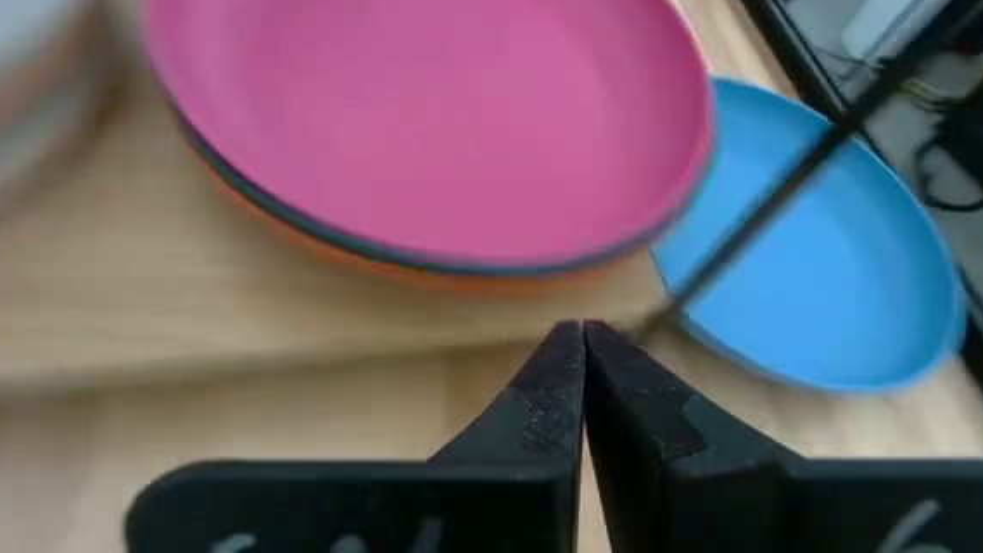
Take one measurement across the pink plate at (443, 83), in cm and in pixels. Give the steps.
Actual span ≈ 18.0 cm
Opposite edges: (175, 101), (710, 101)
Span in pixels = 710 − 175 = 535 px
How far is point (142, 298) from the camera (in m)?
0.161
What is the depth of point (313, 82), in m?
0.192
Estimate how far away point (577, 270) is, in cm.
16.1
